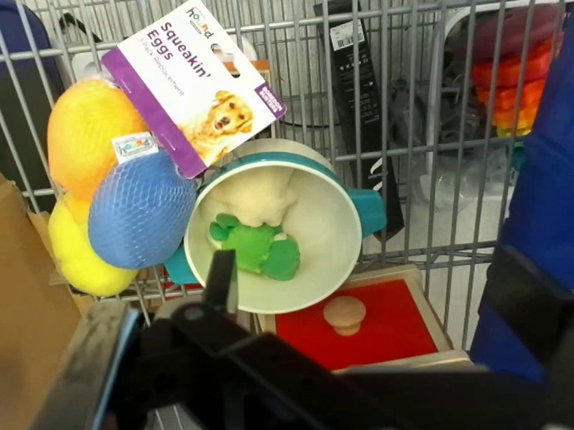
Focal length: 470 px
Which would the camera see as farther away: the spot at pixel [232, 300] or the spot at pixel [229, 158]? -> the spot at pixel [229, 158]
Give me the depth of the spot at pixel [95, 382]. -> 89 mm
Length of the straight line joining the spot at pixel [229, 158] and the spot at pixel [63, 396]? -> 232 mm
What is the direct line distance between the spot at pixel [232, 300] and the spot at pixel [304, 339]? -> 247 mm
